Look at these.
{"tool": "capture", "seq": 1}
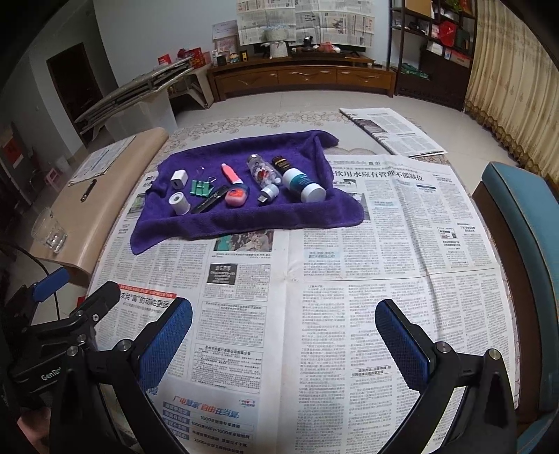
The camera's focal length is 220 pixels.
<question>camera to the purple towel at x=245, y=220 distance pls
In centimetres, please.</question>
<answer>roughly 30.3 cm</answer>
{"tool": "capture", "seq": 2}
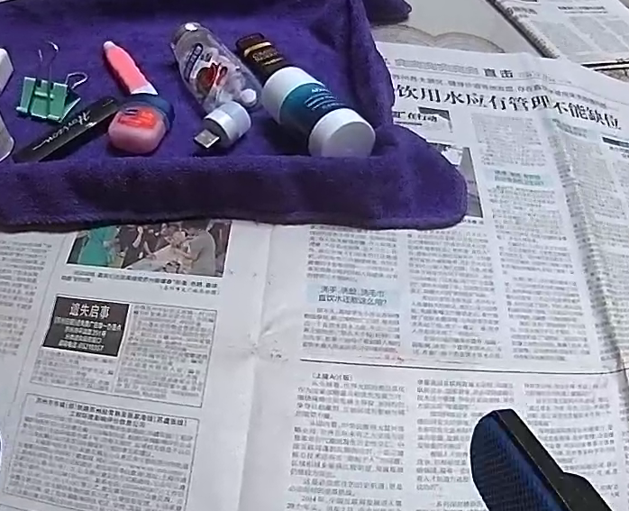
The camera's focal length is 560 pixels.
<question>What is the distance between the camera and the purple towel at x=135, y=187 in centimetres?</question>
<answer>roughly 28.6 cm</answer>
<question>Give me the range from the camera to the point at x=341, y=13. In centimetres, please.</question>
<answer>roughly 39.5 cm</answer>
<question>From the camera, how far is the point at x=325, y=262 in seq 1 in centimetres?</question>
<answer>roughly 28.2 cm</answer>
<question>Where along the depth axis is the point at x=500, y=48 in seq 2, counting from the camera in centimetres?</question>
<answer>roughly 43.1 cm</answer>
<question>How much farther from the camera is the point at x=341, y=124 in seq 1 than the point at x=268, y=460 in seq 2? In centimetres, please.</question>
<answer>25.7 cm</answer>
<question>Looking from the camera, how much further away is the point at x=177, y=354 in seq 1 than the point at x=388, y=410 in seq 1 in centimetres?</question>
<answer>roughly 5.9 cm</answer>
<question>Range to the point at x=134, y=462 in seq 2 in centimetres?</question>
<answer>roughly 22.9 cm</answer>
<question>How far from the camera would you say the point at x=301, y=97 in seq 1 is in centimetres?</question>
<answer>roughly 163.4 cm</answer>
